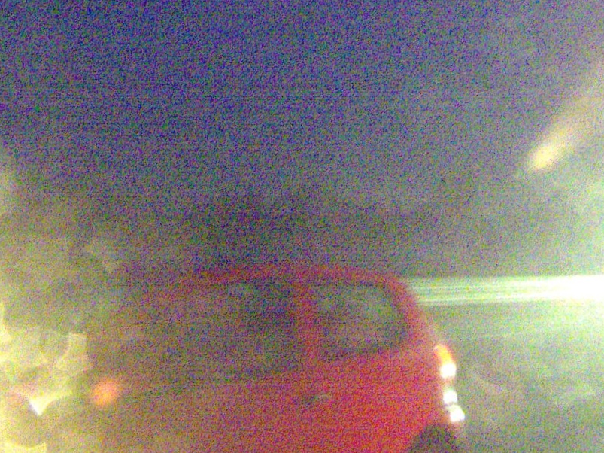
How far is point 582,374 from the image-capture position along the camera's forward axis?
10.1m

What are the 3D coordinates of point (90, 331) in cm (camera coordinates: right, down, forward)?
(-118, 56, 409)

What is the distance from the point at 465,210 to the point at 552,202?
7.9 inches

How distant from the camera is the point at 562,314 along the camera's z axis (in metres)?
21.4

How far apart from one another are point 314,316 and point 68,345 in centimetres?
133

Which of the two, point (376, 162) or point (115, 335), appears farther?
point (115, 335)

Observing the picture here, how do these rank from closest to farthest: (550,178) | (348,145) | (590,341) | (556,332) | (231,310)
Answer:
(550,178)
(348,145)
(231,310)
(590,341)
(556,332)

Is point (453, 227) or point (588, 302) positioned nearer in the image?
point (453, 227)

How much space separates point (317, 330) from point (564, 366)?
312 inches

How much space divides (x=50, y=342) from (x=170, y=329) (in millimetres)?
892

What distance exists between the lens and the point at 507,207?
112 cm

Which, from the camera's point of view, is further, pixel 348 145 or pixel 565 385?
pixel 565 385

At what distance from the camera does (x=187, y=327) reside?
11.4ft

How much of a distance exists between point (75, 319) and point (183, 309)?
3.16ft

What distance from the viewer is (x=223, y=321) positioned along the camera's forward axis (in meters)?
3.22

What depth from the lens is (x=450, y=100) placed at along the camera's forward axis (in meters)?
2.72

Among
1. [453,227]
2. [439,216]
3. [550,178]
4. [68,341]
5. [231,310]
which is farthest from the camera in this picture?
[68,341]

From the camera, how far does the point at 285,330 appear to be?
408 cm

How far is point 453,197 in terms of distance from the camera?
1.38m

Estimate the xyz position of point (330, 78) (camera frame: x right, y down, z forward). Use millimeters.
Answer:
(79, -407, 2168)

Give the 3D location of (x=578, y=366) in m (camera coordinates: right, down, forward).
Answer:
(3.93, 1.93, 10.75)

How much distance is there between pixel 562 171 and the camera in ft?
4.11

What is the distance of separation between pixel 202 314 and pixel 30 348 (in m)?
1.18
